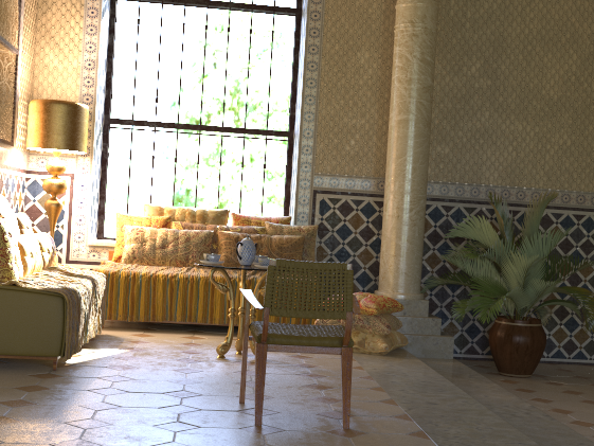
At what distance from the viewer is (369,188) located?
43.8 feet

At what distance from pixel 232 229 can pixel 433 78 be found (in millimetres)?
3393

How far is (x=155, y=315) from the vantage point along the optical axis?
1178 centimetres

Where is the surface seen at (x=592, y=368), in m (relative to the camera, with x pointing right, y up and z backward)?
(4.28, -2.10, -13.38)

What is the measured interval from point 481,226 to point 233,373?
4735 mm

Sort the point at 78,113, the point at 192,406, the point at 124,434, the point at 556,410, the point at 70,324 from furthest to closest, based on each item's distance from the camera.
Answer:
the point at 78,113, the point at 556,410, the point at 70,324, the point at 192,406, the point at 124,434

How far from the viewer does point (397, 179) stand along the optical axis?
41.0 feet

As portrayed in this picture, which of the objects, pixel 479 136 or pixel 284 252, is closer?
pixel 284 252

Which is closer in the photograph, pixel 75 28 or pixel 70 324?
pixel 70 324

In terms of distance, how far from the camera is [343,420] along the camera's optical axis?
683 cm

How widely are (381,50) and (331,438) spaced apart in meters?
7.97

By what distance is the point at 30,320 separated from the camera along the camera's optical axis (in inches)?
331

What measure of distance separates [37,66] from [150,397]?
6.85m

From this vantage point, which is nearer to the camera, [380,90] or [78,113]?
[78,113]

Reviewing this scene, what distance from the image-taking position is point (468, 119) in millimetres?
13459

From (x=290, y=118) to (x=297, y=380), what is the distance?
6260 millimetres

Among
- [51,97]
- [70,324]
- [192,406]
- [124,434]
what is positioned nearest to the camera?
[124,434]

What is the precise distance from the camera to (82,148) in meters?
12.1

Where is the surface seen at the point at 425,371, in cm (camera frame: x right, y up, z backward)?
(135, -156, -979)

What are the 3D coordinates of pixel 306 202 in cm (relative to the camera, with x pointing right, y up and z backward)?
(14, 28, -1326)

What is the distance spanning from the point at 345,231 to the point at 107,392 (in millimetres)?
6194

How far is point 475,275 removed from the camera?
12.4m

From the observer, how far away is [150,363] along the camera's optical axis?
364 inches
